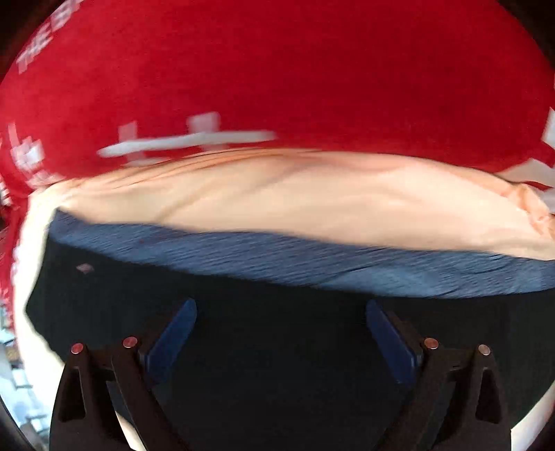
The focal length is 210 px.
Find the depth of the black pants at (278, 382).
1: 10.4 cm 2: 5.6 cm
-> 1
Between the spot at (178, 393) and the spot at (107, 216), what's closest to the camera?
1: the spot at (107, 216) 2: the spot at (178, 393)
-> 2
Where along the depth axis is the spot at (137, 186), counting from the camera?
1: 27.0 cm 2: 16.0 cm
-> 2
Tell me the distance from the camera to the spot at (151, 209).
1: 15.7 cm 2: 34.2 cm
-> 1
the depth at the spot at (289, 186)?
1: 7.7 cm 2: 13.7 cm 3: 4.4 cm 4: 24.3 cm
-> 2
